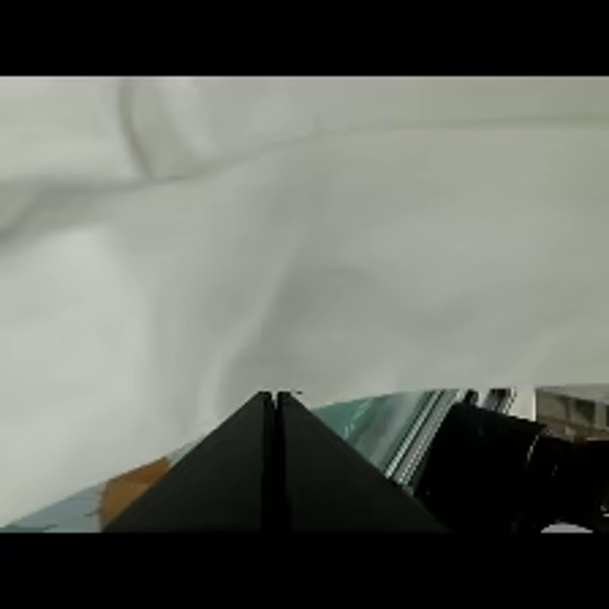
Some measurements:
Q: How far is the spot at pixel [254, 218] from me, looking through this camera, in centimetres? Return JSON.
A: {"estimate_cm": 29.5}
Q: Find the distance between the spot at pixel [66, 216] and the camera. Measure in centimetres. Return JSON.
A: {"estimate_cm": 22.1}
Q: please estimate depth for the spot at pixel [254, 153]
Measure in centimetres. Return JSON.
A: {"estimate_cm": 28.8}
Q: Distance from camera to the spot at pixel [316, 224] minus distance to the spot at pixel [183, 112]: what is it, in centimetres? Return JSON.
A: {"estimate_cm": 8.2}
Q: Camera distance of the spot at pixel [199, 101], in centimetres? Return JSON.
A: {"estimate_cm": 25.8}
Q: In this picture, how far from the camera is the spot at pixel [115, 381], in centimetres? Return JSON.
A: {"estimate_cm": 25.3}
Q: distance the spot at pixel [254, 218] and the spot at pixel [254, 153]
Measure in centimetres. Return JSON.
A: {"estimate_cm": 2.9}
